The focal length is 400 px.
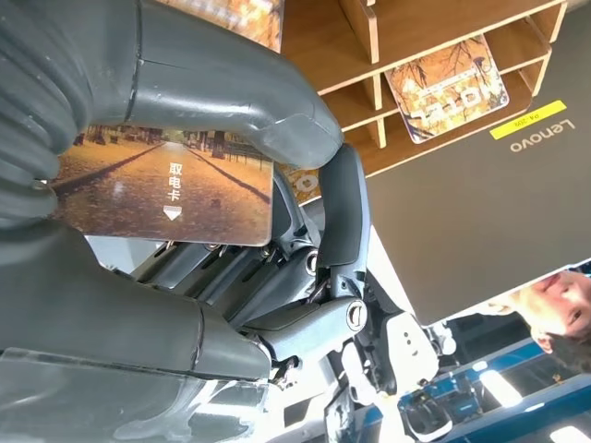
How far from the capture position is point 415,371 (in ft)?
6.365

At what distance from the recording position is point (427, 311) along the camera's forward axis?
32.1 cm

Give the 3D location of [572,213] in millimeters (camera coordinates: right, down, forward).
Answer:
(234, -7, 314)

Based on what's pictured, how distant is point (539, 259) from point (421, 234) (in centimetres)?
9.8

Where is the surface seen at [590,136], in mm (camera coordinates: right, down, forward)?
(268, -78, 337)

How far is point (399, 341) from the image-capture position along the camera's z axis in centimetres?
196.1

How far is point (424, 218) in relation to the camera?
35.9 cm

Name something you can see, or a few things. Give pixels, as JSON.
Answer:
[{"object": "room key card", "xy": [165, 188]}]

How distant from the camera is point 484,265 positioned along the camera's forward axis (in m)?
0.321

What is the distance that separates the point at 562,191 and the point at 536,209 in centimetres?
2.8

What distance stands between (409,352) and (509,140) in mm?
1792

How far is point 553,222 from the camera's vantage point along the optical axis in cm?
31.6

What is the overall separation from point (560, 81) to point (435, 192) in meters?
0.171

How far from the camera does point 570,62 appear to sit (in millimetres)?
377

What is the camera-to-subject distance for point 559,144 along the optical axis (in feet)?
1.128
